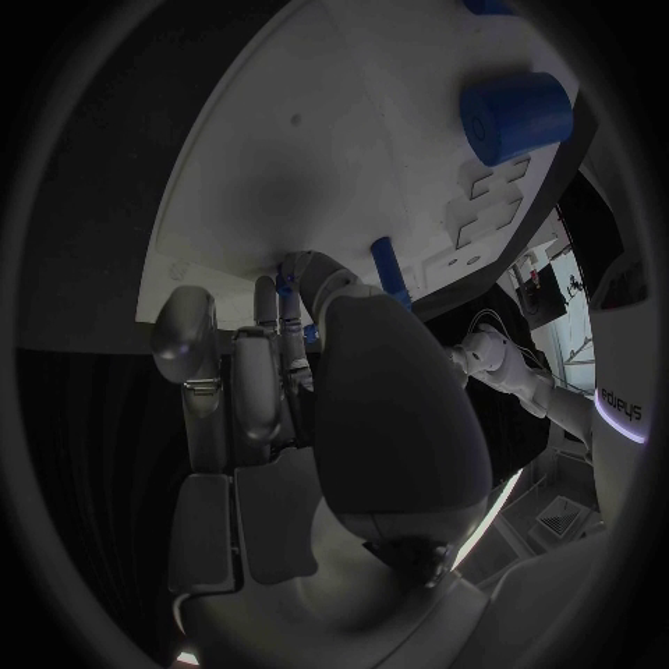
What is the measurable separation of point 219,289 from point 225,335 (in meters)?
0.11

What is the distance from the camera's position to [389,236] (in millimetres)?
124

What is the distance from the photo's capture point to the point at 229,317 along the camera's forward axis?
0.18m

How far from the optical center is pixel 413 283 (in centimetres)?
25.2

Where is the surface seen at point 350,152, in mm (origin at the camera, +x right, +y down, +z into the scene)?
(8, -60, 63)

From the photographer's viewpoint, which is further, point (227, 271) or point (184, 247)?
point (227, 271)

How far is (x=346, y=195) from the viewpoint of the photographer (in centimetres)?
8.3

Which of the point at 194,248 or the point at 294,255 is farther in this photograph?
the point at 294,255

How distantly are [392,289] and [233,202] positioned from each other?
9.9cm

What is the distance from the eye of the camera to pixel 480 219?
4.67 inches

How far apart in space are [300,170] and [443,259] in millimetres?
203

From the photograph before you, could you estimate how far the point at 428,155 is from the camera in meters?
0.08

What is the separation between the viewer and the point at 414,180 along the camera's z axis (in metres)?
0.10

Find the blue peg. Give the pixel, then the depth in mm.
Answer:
(390, 269), 120 mm

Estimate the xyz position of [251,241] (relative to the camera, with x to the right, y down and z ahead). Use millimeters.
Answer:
(-41, -38, 88)

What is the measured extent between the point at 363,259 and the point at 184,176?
0.405ft

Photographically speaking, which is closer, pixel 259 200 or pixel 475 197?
pixel 259 200

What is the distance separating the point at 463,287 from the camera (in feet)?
1.28
